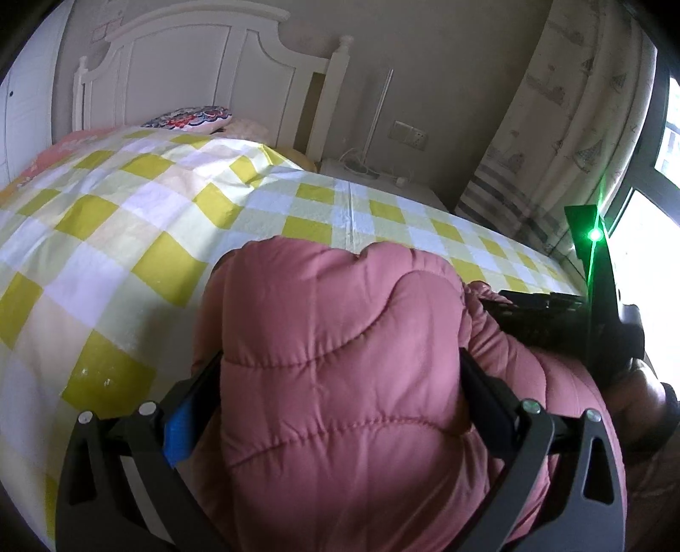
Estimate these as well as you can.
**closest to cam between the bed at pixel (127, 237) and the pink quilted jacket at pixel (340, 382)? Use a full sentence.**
Comparing the bed at pixel (127, 237) with the pink quilted jacket at pixel (340, 382), the nearer to the camera is the pink quilted jacket.

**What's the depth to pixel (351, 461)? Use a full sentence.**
From where the picture was taken, pixel (351, 461) is about 6.7 centimetres away.

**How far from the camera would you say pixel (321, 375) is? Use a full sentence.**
Relative to the camera, pixel (321, 375) sits at a depth of 7.9 centimetres.

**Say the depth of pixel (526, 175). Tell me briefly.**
Pixel (526, 175) is at a depth of 77.8 centimetres.

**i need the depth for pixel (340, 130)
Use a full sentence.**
The estimated depth of pixel (340, 130) from the camera is 101.8 centimetres.

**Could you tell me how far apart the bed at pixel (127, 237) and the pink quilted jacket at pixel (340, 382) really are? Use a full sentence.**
A string stretched from the bed at pixel (127, 237) to the pink quilted jacket at pixel (340, 382) would measure 21.5 centimetres.

